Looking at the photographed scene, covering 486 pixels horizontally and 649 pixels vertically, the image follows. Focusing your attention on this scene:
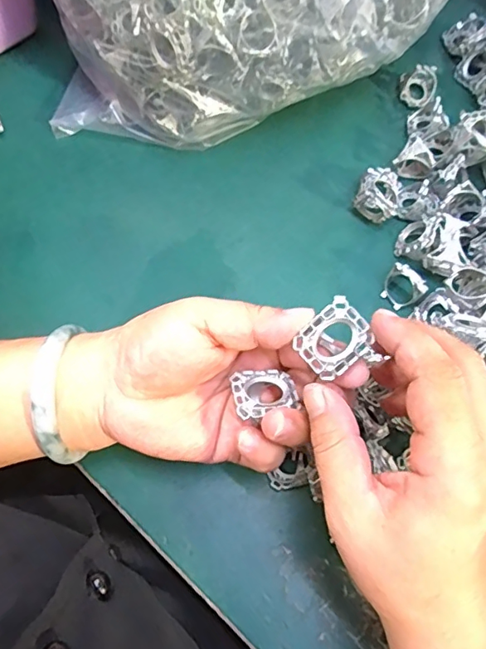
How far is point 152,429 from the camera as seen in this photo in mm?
232

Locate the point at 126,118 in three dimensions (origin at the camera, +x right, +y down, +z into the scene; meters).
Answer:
(-0.083, -0.147, 0.362)

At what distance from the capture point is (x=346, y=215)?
1.141 feet

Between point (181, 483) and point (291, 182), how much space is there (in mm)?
213

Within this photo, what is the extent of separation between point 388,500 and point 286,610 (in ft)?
0.351

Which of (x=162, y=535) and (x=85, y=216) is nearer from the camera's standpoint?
(x=162, y=535)

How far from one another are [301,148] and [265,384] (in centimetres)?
20.2

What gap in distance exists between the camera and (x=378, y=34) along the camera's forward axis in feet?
1.044

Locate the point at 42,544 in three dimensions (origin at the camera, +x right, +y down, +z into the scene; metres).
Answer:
(-0.082, 0.091, 0.208)

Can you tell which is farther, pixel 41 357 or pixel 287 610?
pixel 287 610

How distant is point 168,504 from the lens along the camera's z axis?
277 mm

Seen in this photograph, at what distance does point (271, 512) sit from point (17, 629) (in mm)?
145

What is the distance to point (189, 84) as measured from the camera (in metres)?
0.317

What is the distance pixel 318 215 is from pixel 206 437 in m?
0.181

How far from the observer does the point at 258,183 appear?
353 mm

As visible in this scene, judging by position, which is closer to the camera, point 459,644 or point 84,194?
point 459,644

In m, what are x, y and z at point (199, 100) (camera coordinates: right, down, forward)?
(-0.028, -0.142, 0.321)

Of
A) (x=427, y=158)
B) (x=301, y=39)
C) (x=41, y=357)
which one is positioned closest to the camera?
(x=41, y=357)

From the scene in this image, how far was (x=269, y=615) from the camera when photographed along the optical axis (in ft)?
0.846

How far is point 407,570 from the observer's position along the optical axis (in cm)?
18.4

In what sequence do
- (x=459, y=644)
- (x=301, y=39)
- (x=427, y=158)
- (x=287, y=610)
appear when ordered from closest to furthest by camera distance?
(x=459, y=644) → (x=287, y=610) → (x=301, y=39) → (x=427, y=158)

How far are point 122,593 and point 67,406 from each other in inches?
3.28

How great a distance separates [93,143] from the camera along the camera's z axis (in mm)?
363
